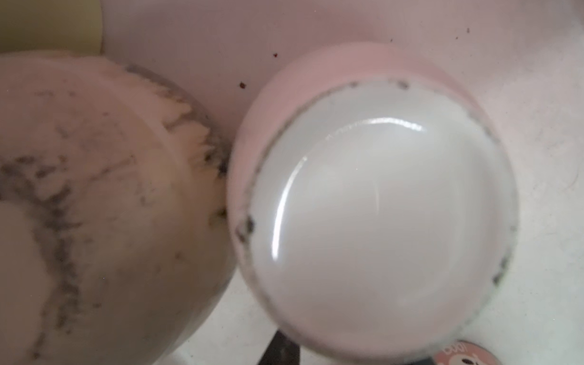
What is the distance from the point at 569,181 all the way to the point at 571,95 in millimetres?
41

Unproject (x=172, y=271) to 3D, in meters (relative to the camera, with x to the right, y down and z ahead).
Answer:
(-0.028, 0.020, 0.086)

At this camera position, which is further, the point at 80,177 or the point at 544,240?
the point at 544,240

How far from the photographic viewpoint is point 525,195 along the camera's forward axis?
149mm

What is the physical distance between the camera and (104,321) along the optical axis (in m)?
0.083

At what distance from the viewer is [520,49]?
135 millimetres

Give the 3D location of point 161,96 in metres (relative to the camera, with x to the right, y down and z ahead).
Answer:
(-0.039, -0.025, 0.106)

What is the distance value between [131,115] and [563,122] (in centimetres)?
18.5

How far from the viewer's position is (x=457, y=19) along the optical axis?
0.135 metres

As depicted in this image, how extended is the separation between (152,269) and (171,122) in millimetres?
41

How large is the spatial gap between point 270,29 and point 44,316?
0.121m

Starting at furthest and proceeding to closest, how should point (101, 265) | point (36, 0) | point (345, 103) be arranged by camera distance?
point (36, 0), point (101, 265), point (345, 103)

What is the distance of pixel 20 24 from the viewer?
4.37 inches

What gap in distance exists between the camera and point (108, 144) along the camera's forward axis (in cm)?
9.0

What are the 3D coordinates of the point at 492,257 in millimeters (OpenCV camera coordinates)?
(38, 13, 56)

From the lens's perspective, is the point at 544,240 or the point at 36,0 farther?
the point at 544,240

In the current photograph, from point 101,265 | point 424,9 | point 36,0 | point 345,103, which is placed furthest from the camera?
point 424,9

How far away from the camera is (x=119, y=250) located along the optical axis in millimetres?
83

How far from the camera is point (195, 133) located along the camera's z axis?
108 mm

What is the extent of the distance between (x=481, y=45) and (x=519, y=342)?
0.153 metres

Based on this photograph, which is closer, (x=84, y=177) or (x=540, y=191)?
(x=84, y=177)

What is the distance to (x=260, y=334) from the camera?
181 mm
